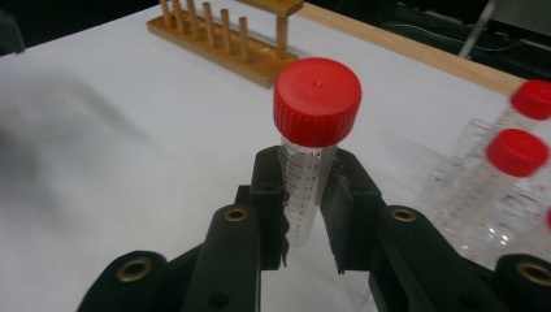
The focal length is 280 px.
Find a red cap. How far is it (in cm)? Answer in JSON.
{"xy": [319, 87], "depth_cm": 6.2}
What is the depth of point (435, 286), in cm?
4.9
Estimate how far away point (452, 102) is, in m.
0.341
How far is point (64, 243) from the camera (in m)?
0.218
